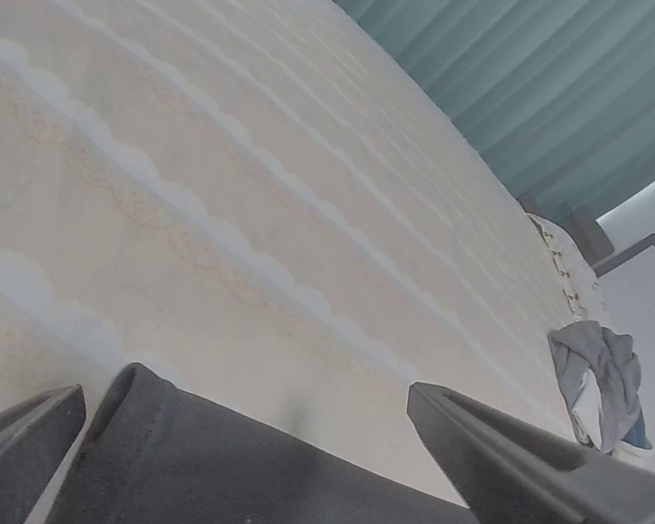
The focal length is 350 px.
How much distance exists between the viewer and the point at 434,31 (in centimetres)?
121.8

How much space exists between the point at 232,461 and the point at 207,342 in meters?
0.046

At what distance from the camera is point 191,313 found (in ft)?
0.426

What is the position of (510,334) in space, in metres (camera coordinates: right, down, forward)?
(0.231, 0.092, 0.427)

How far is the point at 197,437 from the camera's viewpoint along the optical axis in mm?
99

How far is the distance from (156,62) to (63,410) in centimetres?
20.5

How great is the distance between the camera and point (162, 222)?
0.450 feet

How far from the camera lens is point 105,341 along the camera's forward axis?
10.0 centimetres

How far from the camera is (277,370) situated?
0.490ft

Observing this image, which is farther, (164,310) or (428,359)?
(428,359)

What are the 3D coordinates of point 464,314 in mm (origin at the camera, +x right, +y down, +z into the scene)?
(131, 50, 335)

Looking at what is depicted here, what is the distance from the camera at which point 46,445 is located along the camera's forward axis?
60mm

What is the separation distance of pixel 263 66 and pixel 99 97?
0.184 m

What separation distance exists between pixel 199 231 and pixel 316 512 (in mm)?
126

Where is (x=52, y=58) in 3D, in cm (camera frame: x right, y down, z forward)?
(-13.5, -10.3, 12.1)

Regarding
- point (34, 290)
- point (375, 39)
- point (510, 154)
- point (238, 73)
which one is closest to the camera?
point (34, 290)

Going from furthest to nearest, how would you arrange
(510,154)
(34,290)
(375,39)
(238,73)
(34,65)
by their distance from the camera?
1. (510,154)
2. (375,39)
3. (238,73)
4. (34,65)
5. (34,290)

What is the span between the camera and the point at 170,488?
0.277ft

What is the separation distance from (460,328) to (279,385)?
0.217 metres

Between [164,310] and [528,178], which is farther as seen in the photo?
[528,178]

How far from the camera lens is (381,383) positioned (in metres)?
0.197

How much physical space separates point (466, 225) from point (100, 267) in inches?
19.34

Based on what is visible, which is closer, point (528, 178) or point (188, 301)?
point (188, 301)
